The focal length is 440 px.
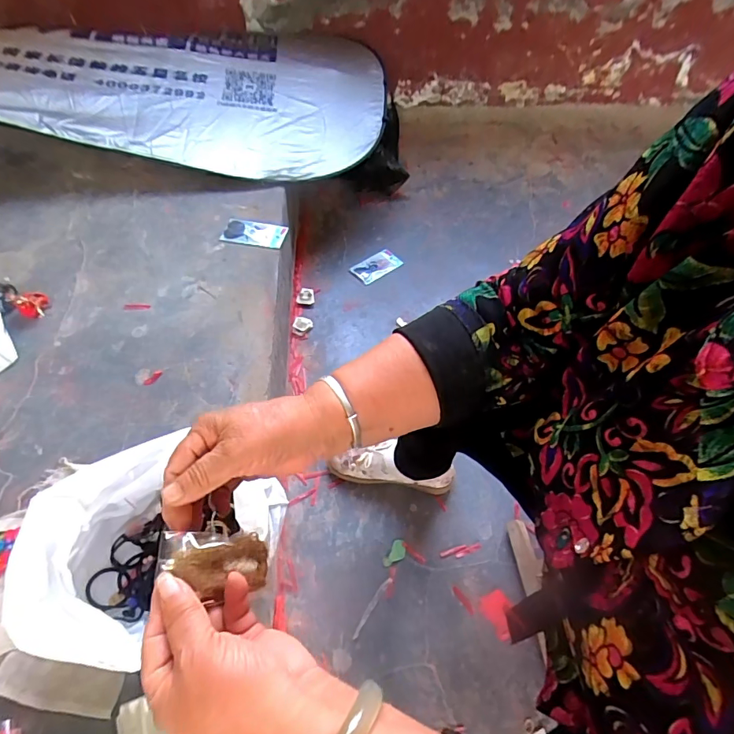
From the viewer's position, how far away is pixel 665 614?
0.691 feet

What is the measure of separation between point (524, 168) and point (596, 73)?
54.6cm

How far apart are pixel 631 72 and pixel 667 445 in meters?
2.020

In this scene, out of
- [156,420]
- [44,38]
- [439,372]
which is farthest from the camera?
[44,38]

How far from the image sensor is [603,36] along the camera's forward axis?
1.572 metres

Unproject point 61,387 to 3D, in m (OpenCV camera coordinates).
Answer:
(-0.514, 0.035, 0.729)

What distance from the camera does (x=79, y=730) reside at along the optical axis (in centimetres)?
47.3

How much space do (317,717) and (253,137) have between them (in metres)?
1.262

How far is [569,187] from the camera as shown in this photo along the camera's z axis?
4.850ft

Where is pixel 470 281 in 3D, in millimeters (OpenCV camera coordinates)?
(278, -229, 1196)

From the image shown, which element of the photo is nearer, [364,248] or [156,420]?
[156,420]

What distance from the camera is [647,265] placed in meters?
0.235

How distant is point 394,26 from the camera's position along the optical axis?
4.906 feet

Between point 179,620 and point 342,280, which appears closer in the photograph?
point 179,620

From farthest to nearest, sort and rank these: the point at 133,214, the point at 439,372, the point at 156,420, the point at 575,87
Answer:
1. the point at 575,87
2. the point at 133,214
3. the point at 156,420
4. the point at 439,372

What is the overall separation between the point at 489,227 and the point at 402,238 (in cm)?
26.3

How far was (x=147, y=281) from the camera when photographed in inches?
35.53

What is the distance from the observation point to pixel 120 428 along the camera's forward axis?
69.7cm

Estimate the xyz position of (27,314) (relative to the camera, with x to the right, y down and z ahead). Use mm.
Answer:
(-626, -96, 801)

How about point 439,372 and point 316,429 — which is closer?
point 316,429

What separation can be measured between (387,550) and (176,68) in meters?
1.414

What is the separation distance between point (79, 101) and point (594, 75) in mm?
1719

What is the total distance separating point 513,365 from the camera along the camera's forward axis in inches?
14.64
